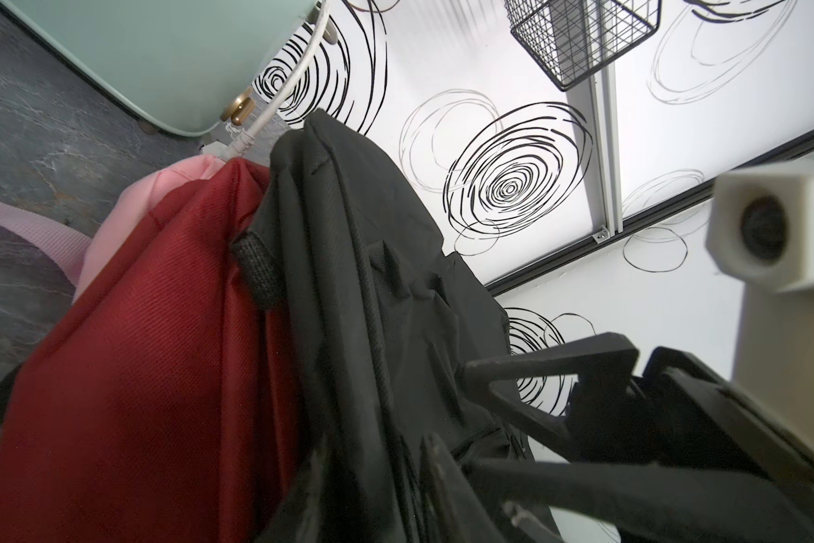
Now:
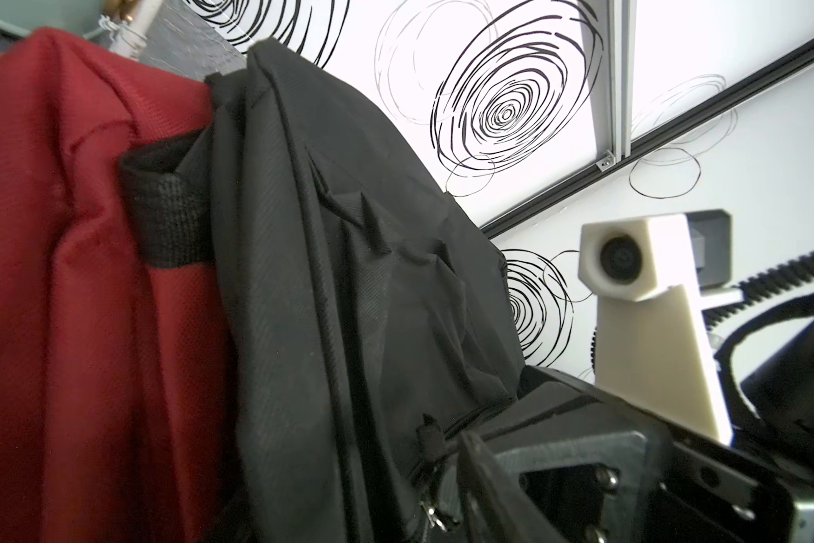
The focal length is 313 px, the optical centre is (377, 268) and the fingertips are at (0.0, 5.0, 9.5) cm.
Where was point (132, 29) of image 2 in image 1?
[247, 133]
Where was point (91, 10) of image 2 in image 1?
[216, 115]
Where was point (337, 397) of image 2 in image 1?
[386, 404]
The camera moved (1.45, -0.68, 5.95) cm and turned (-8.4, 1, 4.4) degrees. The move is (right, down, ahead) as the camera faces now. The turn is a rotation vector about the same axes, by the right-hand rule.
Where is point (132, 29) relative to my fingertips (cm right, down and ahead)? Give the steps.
Match in image 1: (247, 133)
Lens distortion: small
Corrected for the turn = (247, 133) rotated by (8.4, -1, -4.4) degrees = (217, 85)
Parallax in x = 217 − 132 = 85 px
Pixels from centre = 217 − 377 = -160 px
Depth = (focal length × move right − pixels from centre × move ahead) ÷ parallax = (313 × 1.45 − (-160) × 5.95) ÷ 85 = (453.85 − (-952)) ÷ 85 = 1405.85 ÷ 85 = 16.5 cm
Right of the camera ≈ -12.9 cm
Down from the camera ≈ -11.8 cm
From the fingertips = (right, down, depth) − fingertips = (-12.9, -11.8, 16.5) − (0.0, 5.0, 9.5) = (-12.9, -16.8, 7.0) cm
Would closing now pinch that exact spot? no
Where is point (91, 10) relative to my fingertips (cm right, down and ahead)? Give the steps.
Match in image 1: (216, 115)
Lens distortion: small
Corrected for the turn = (216, 115) rotated by (8.4, -1, -4.4) degrees = (180, 66)
Parallax in x = 180 − 91 = 89 px
Pixels from centre = 180 − 377 = -197 px
Depth = (focal length × move right − pixels from centre × move ahead) ÷ parallax = (313 × 1.45 − (-197) × 5.95) ÷ 89 = (453.85 − (-1172.15)) ÷ 89 = 1626 ÷ 89 = 18.3 cm
Right of the camera ≈ -16.8 cm
Down from the camera ≈ -14.2 cm
From the fingertips = (right, down, depth) − fingertips = (-16.8, -14.2, 18.3) − (0.0, 5.0, 9.5) = (-16.8, -19.2, 8.8) cm
Would closing now pinch that exact spot? no
